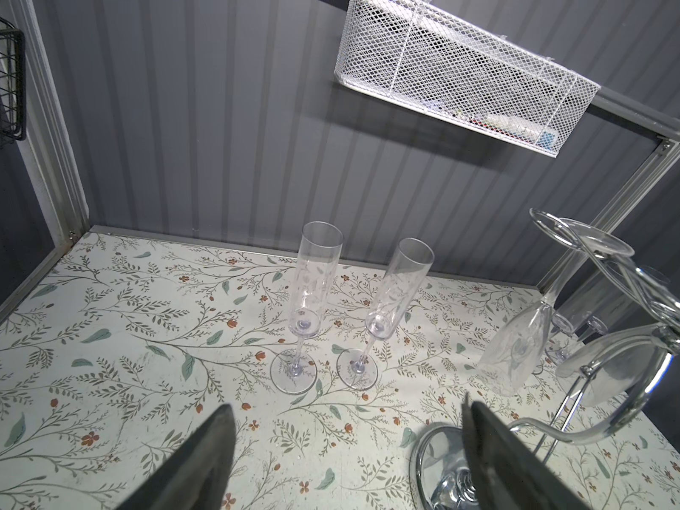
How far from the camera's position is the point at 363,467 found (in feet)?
1.217

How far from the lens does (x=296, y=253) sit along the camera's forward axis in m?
0.661

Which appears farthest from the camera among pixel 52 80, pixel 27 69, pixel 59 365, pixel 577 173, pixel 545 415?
pixel 577 173

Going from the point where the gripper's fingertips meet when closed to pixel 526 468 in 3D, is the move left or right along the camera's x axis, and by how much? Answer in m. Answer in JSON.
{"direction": "right", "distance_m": 0.040}

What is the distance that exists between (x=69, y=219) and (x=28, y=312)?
8.16 inches

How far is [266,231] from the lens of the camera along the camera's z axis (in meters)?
0.653

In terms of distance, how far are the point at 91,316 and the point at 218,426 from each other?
0.476m

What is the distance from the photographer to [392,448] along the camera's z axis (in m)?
0.397

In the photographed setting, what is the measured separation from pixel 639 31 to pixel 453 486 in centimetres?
77.0

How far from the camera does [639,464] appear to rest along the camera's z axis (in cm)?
47.5

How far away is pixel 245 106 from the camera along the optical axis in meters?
0.498

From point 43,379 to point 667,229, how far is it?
1.150 m

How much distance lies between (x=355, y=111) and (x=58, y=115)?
1.582 ft

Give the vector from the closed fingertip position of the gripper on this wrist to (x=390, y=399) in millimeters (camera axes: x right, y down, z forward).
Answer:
(79, 164, 358)

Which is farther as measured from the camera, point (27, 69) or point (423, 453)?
point (27, 69)

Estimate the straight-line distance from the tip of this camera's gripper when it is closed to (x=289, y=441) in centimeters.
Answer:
33.7

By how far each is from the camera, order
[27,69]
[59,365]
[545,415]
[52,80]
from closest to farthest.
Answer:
[59,365] < [27,69] < [52,80] < [545,415]

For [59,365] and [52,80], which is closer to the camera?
[59,365]

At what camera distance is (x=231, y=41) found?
443mm

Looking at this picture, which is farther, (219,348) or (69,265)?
(69,265)

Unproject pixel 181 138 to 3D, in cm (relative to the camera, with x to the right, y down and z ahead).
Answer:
(-27.9, -19.3, 51.6)

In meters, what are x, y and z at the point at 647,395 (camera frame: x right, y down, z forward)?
(0.226, 0.096, 0.200)

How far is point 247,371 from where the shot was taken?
42.7 centimetres

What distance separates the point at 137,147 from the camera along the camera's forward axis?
517mm

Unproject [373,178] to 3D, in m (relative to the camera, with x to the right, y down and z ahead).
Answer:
(0.073, -0.151, 0.605)

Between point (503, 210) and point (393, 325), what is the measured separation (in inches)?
19.46

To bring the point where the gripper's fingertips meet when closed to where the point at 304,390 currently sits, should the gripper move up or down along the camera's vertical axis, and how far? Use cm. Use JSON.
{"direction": "down", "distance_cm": 13.7}
